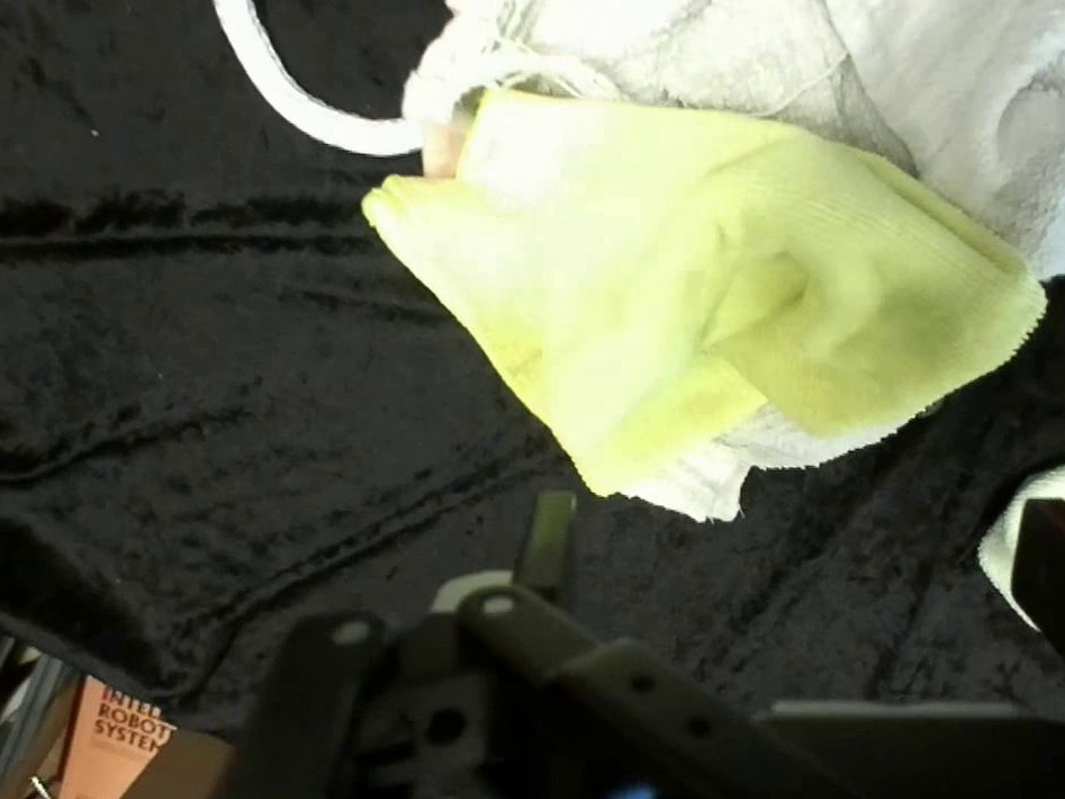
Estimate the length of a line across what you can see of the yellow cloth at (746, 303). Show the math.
True size ≈ 12.7 cm
Edge pixels: (576, 100), (852, 430)
Size in the image = √((852 - 576)² + (430 - 100)²) = 430 px
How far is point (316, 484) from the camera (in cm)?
40.2
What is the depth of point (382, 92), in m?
0.330
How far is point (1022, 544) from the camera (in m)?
0.158
